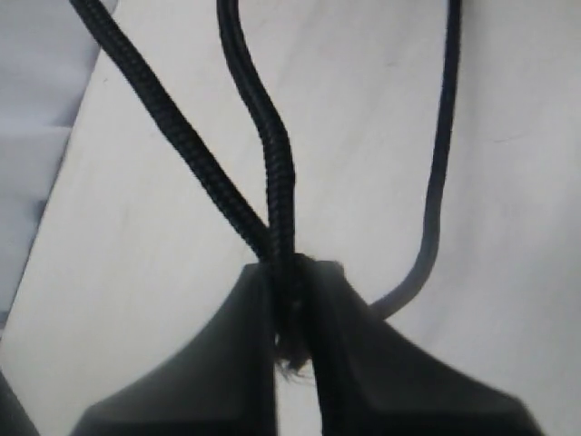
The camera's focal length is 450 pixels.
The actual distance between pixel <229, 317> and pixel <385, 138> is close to 200 mm.
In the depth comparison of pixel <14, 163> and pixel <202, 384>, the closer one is pixel <202, 384>.
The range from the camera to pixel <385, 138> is 266 mm.
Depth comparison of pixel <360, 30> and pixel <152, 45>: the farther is pixel <152, 45>.
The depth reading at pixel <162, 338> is 371 mm.
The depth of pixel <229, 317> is 87 mm.
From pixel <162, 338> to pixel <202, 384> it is 334 mm.
